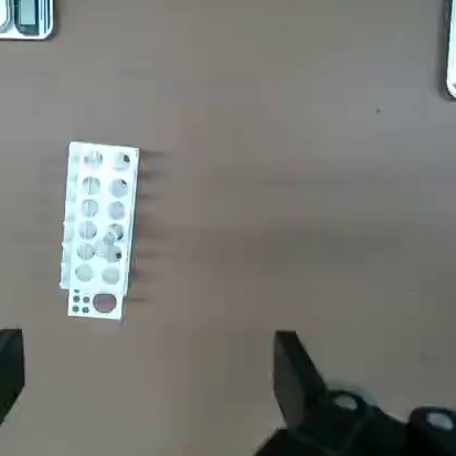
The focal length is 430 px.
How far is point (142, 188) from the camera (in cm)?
62.9
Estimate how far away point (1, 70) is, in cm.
60.0
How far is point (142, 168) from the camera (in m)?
0.625
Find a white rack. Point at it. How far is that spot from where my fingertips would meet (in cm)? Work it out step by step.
Where the fingertips would meet: pixel (151, 337), depth ≈ 15.6 cm
White rack: pixel (101, 231), depth ≈ 53.8 cm
Ahead = object depth - fingertip depth = 53.8 - 15.6 = 38.2 cm
Right of the fingertips ≈ -8.3 cm
Down from the fingertips ≈ -0.9 cm
Straight-line distance = √(ahead² + right² + down²) = √(38.2² + (-8.3)² + (-0.9)²) = 39.1 cm
